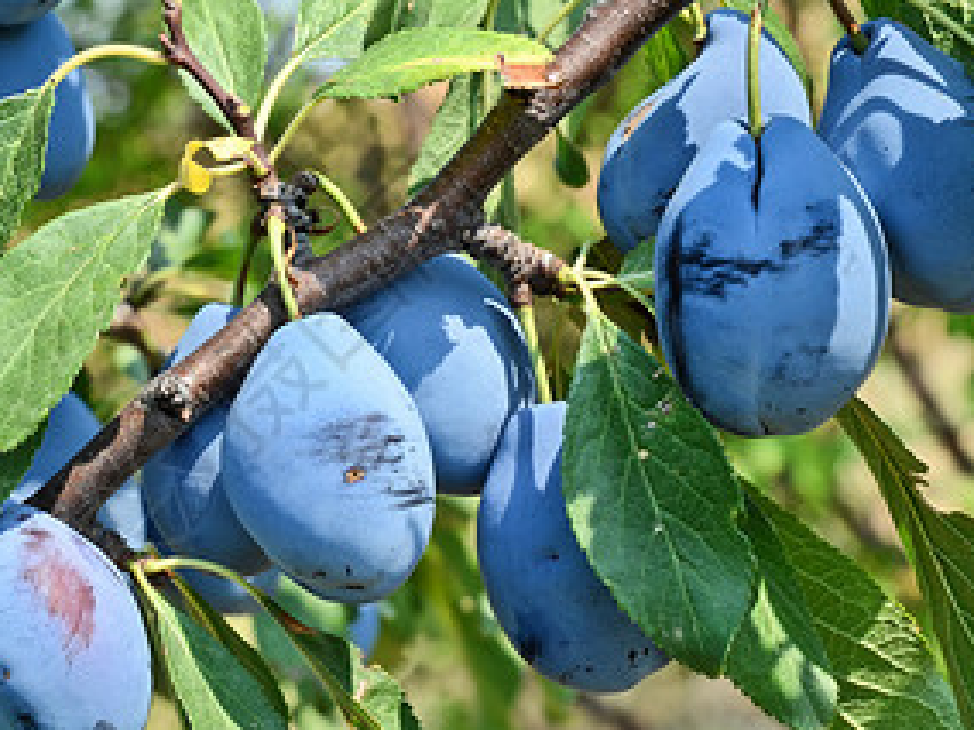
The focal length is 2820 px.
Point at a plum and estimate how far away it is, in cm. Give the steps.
Location: (769, 282)
Opposite edges: (769, 121), (773, 433)
Span in pixels = √((773 - 769)² + (433 - 121)²) = 312 px
Physical span ≈ 4.7 cm
Distance from the camera = focal length · physical span / span in pixels = 2820 · 4.7 / 312 = 42.5 cm
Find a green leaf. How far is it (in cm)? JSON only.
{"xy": [965, 604], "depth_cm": 49.3}
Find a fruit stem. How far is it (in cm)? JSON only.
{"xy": [756, 66], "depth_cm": 44.3}
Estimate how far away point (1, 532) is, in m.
0.449
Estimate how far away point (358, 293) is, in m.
0.466
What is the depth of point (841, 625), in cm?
48.7
